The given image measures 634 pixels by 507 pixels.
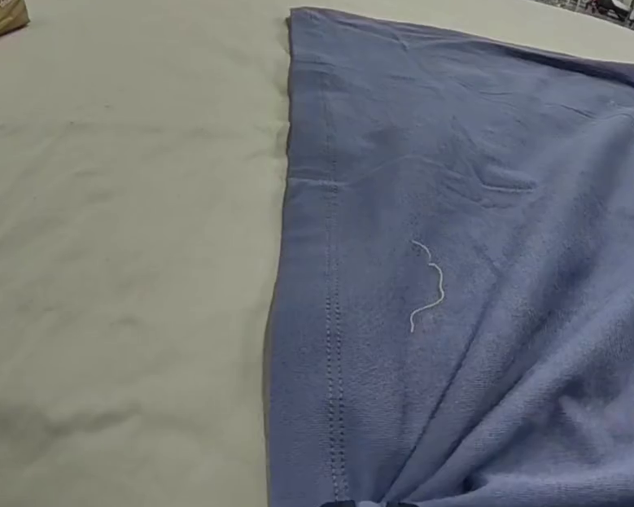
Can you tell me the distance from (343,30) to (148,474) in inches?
14.90

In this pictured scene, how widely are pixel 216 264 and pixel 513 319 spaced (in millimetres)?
102

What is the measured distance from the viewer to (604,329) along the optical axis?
0.144m

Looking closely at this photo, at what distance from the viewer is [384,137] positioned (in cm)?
22.8

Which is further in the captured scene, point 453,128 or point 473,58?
point 473,58

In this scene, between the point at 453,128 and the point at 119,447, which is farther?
the point at 453,128

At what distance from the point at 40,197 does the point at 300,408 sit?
0.468ft

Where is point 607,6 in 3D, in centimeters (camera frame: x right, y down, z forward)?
(485.8, -454.2, 629.1)

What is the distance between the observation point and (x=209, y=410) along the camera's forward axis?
0.384 feet

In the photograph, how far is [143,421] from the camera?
112 millimetres

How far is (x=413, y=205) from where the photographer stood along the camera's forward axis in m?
0.187

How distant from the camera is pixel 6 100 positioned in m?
0.254

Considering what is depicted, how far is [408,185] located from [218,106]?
0.387ft

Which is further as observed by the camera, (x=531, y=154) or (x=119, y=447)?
(x=531, y=154)

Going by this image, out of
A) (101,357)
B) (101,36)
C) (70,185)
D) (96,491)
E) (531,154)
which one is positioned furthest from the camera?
(101,36)

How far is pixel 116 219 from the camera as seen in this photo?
0.551ft

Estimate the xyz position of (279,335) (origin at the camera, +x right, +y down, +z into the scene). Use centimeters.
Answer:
(-1.1, 2.4, 13.6)

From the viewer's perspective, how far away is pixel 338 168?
20.3 centimetres

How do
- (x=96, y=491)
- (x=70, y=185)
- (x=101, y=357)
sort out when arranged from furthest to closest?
(x=70, y=185) → (x=101, y=357) → (x=96, y=491)

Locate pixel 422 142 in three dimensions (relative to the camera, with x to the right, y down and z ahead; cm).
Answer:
(5.3, -5.7, 22.8)

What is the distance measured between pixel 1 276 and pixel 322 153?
0.144m

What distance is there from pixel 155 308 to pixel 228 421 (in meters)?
0.045

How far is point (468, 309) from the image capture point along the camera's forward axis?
5.89 inches
